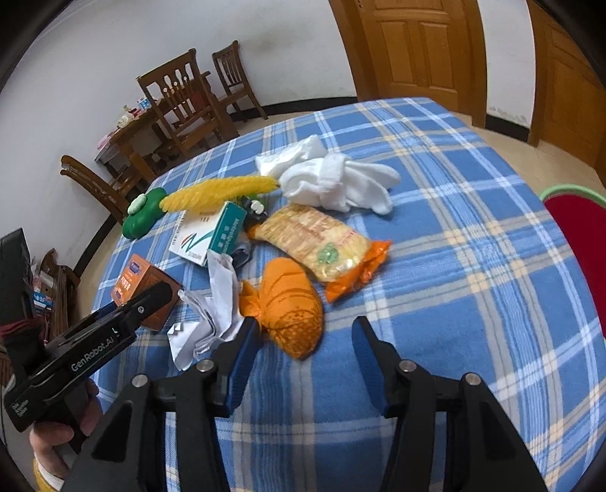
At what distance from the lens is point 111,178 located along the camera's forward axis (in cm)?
164.6

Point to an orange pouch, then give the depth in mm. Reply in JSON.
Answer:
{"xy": [292, 310], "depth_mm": 119}

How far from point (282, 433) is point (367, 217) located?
0.16 metres

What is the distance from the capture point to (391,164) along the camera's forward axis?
0.640ft

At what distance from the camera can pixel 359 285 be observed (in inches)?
5.23

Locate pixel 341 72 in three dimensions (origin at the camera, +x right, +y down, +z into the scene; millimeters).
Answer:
(288, -1440, 1294)

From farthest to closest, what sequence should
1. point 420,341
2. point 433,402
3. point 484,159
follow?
point 484,159, point 420,341, point 433,402

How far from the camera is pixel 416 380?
0.07 metres

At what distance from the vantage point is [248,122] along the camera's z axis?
2.09 m

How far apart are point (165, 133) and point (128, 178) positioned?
1.23 metres

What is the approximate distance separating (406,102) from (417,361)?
0.36 m

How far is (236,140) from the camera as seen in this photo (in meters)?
0.35

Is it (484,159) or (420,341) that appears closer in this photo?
(420,341)

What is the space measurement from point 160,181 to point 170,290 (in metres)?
0.34

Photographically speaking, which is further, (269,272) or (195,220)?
(195,220)

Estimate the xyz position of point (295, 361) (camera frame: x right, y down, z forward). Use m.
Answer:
(-0.005, 0.057, 0.126)

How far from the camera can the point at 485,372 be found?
85mm

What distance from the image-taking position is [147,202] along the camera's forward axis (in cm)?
27.7

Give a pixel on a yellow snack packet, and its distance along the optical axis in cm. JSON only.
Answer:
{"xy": [314, 242], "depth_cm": 14.1}
